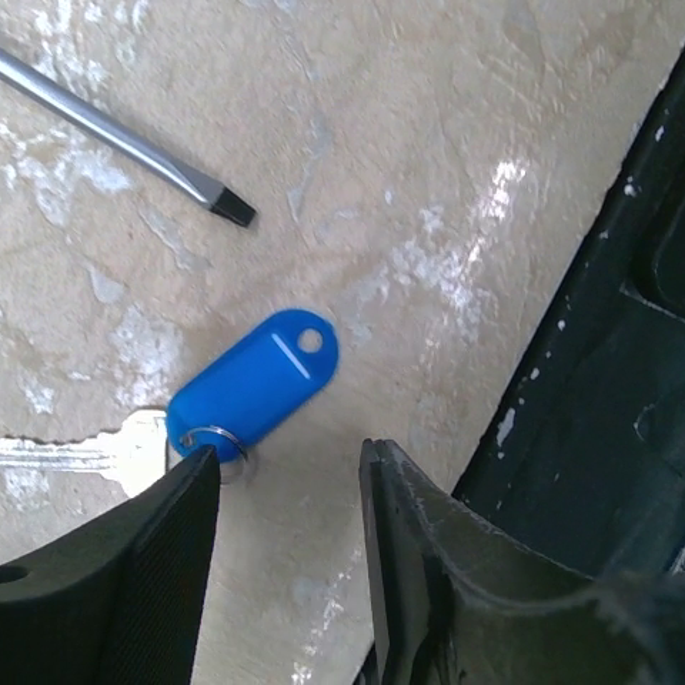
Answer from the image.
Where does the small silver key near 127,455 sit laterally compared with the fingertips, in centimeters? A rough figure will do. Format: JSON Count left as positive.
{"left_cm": 4}
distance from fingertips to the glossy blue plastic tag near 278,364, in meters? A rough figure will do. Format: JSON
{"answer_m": 0.02}
